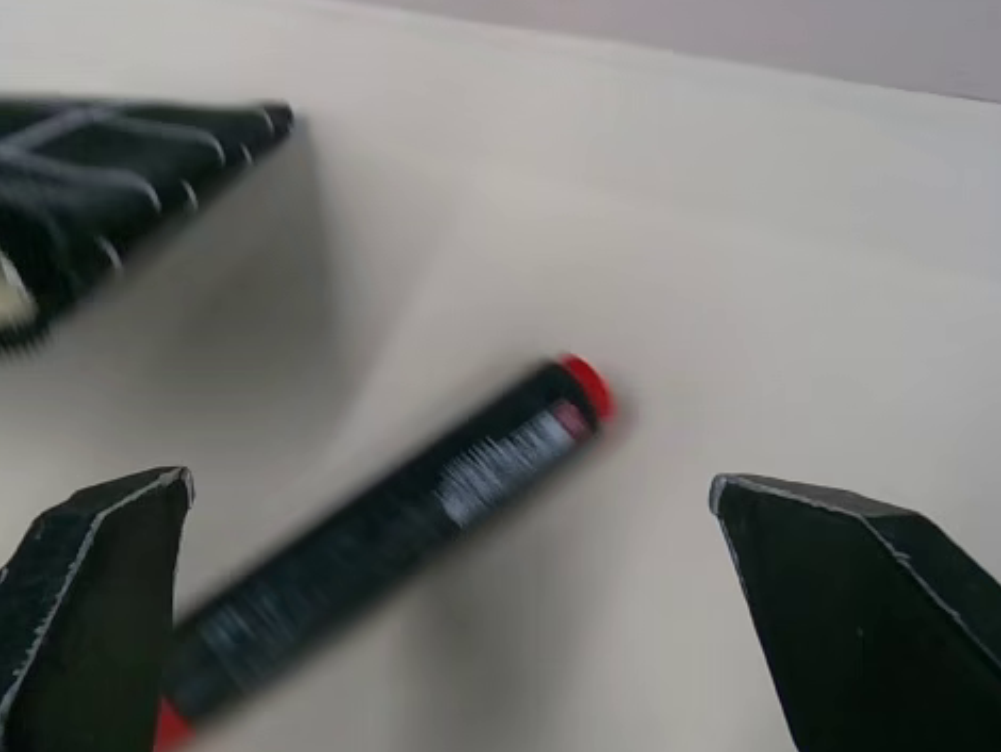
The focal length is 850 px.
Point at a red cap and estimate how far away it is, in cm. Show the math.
Position in the image: (597, 388)
Endpoints: (569, 353), (612, 416)
Size in pixels = √((612 - 569)² + (416 - 353)²) = 76 px
Real size ≈ 1.6 cm
Depth = focal length · real size / size in pixels = 850 · 1.6 / 76 = 17.9 cm
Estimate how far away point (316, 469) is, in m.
0.174
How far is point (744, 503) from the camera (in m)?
0.097
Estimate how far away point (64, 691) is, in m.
0.063
